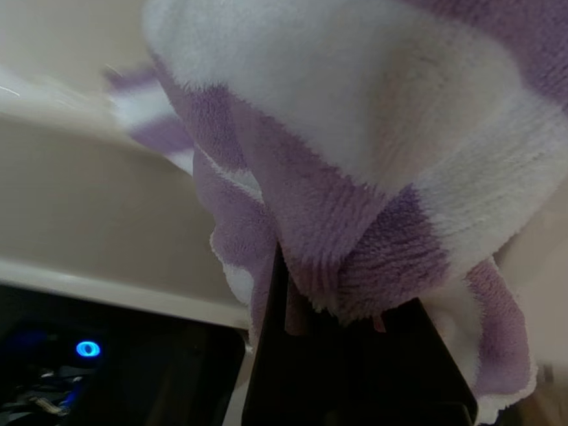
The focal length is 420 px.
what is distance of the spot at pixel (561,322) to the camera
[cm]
28.6 centimetres
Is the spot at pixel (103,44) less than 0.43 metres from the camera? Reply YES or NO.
YES
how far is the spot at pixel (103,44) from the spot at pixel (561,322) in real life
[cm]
37.2 centimetres
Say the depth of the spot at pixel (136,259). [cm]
24.8 centimetres
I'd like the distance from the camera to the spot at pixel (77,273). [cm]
24.1 centimetres
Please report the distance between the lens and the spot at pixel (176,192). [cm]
28.4 centimetres
